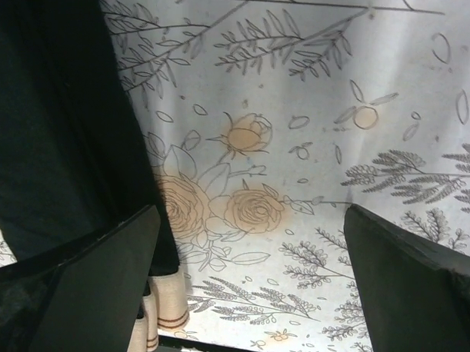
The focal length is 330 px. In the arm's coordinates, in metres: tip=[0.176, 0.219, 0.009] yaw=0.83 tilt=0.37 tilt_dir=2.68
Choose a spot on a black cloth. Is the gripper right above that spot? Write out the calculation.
Black cloth: at (31, 125)
Going straight down, the gripper lands at: (251, 204)
Gap right in the picture ≈ -0.080 m
Gap up in the picture ≈ 0.045 m
Picture right, in the arm's axes = (cos(yaw), sin(yaw)) = (cos(0.83), sin(0.83)) = (0.675, 0.738)
Picture up, in the arm's axes = (-sin(yaw), cos(yaw)) = (-0.738, 0.675)
Move = gap right × picture right + gap up × picture up = -0.080 × (0.675, 0.738) + 0.045 × (-0.738, 0.675) = (-0.087, -0.029) m
Target = tip + move = (0.176, 0.219) + (-0.087, -0.029) = (0.089, 0.190) m
Length of the move = √((-0.087)² + (-0.029)²) = 0.092 m
Lined up (within 0.02 m)? 0.092 ≥ 0.02, so no
